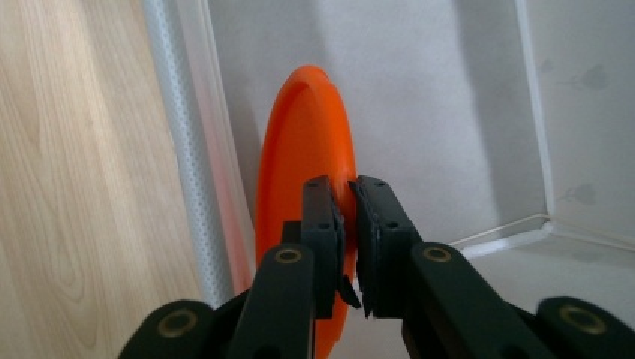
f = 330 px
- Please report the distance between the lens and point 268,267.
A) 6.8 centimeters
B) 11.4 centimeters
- A
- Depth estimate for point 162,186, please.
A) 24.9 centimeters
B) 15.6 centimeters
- A
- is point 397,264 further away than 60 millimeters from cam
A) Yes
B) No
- A
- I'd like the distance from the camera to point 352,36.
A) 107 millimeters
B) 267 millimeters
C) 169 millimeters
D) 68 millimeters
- B
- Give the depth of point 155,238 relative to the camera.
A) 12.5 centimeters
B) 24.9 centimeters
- B
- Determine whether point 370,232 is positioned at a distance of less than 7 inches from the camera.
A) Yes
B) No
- A
